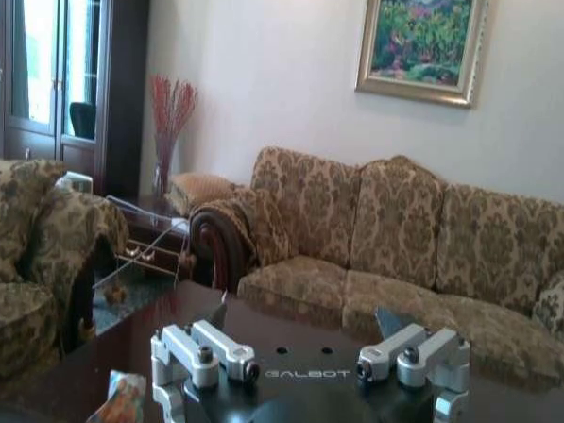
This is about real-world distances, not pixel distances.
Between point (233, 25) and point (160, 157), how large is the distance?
3.322ft

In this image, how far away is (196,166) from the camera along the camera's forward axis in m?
2.67

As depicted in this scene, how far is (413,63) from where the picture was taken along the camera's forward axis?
223.3 centimetres

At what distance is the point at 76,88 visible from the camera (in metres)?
2.45

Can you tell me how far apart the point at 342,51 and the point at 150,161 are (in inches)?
71.35

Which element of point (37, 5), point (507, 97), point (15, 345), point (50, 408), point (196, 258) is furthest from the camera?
point (37, 5)

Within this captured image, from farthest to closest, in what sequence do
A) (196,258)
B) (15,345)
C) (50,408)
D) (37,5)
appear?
(37,5)
(196,258)
(15,345)
(50,408)

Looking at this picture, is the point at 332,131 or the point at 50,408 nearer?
the point at 50,408

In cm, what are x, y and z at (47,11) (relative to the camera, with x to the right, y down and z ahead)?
(-188.2, -120.4, 244.3)

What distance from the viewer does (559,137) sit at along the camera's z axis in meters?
2.06

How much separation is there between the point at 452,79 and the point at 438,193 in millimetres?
664

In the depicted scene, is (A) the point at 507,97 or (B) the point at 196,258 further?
(A) the point at 507,97

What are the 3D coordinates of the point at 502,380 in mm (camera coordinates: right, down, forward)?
(688, 395, 950)

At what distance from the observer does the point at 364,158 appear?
2.36 meters

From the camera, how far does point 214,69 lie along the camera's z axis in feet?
8.48

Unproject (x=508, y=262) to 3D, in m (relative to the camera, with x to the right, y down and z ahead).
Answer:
(1.375, 0.229, 1.844)

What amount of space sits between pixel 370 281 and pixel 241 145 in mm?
1362

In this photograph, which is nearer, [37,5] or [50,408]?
[50,408]

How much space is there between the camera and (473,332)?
142.5 cm

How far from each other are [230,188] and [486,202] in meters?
1.70

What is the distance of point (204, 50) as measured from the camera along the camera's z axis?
2594mm

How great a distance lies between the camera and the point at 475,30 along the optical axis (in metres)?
2.11

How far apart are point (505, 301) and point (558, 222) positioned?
18.47 inches
